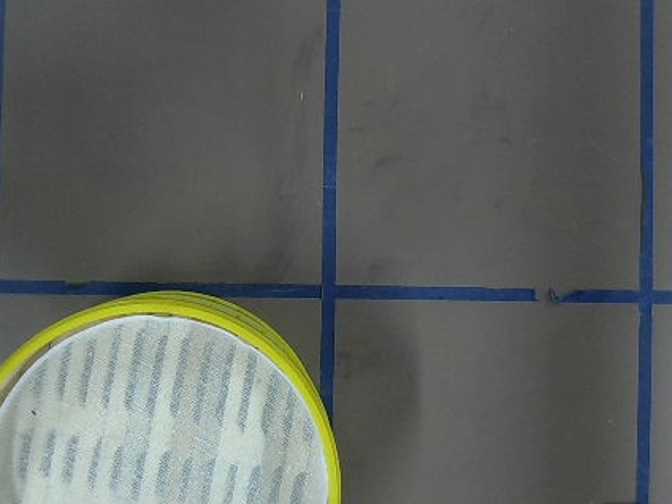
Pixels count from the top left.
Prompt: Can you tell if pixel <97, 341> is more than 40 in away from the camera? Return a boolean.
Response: false

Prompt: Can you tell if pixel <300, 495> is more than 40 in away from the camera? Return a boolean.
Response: false

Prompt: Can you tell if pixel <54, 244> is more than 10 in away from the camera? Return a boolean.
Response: true

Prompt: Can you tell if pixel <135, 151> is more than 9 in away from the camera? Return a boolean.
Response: true

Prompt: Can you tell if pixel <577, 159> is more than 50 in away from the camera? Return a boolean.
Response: false

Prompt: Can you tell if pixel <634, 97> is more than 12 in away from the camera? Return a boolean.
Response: true

